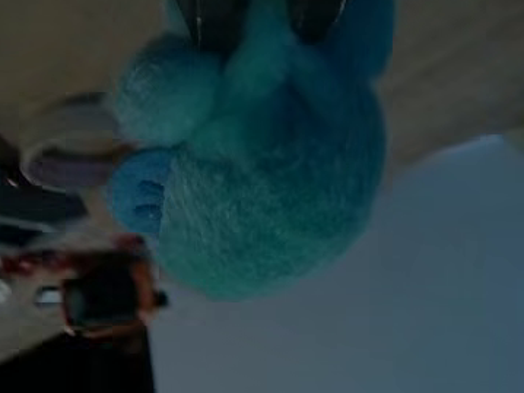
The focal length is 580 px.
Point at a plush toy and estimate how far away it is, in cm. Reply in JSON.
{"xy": [257, 176], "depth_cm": 9.5}
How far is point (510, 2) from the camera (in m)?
0.35
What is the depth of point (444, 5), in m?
0.34
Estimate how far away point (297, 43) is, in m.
0.09
